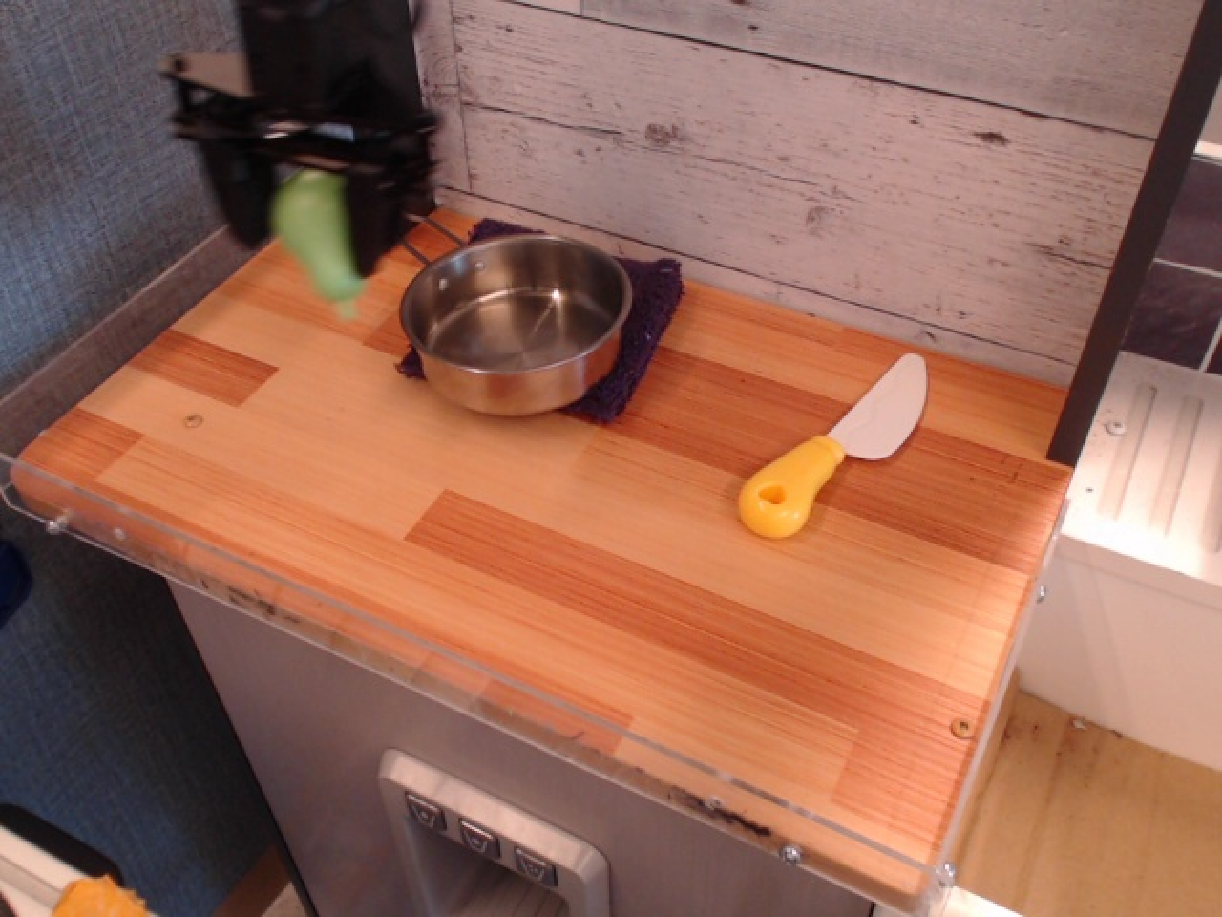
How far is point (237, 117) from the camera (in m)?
0.42
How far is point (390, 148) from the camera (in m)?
0.40
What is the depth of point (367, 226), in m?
0.42
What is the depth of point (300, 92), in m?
0.39
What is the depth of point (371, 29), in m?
0.41
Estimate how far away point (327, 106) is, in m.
0.40
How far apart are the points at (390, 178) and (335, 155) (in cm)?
2.3
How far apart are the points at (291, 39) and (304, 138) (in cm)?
4.6
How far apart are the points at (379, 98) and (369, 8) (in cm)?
3.3
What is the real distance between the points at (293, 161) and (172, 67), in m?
0.05
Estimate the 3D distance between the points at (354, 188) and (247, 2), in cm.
7.0
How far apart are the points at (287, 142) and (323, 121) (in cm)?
2.5
